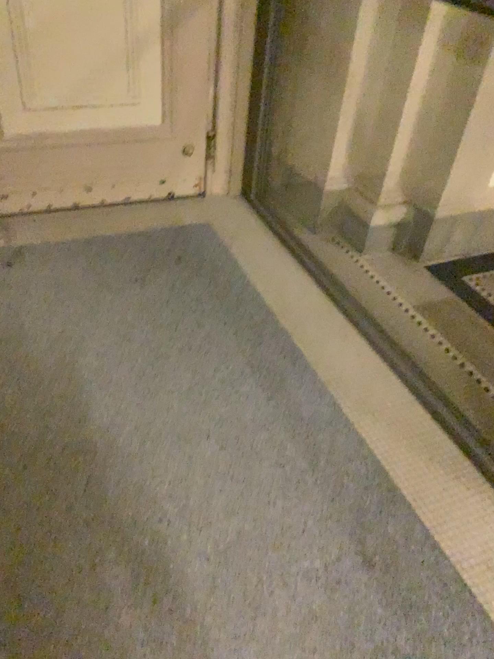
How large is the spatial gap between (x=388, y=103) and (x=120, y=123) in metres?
1.20

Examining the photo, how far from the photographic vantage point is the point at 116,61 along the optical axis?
2338 millimetres

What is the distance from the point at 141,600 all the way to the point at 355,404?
90cm

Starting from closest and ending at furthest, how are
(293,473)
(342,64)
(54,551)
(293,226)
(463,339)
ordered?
(54,551), (293,473), (463,339), (342,64), (293,226)

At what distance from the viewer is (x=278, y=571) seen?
4.41 ft

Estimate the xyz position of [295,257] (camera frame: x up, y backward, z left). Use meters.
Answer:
(0.30, -2.53, -0.23)

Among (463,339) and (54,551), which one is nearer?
(54,551)

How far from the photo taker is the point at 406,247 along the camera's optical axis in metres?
2.64

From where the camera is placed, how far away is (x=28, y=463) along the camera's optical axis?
153 cm

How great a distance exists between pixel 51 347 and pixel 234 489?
842 mm

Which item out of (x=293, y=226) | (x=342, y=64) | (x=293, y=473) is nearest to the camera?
(x=293, y=473)

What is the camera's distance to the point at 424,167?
7.95ft

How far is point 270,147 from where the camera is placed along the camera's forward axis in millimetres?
2787

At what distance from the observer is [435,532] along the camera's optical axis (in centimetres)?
147

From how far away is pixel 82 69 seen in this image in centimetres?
231

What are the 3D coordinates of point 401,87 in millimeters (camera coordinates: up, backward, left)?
(997, -2316, -660)

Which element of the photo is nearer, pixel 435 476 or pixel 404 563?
pixel 404 563

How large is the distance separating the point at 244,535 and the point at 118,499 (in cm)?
35

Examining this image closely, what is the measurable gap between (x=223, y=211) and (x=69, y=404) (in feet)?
4.63

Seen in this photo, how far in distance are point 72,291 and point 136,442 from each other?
0.82 m

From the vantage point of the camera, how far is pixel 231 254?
97.0 inches

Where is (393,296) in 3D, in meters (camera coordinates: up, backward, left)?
(0.11, -2.30, -0.62)

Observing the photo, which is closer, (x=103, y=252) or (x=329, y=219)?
(x=103, y=252)
